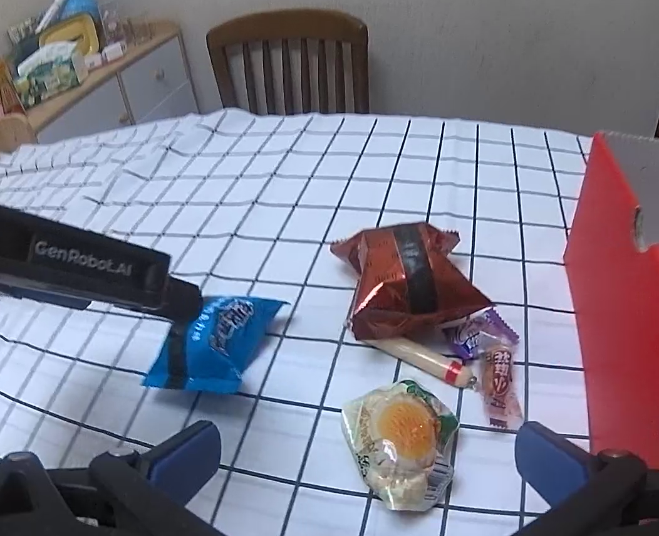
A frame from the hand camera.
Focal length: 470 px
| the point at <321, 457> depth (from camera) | 22.9 centimeters |
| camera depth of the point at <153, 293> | 16.7 centimeters |
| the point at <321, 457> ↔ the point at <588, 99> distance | 116.1 centimeters |
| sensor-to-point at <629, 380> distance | 17.4 centimeters |
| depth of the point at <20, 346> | 31.9 centimeters |
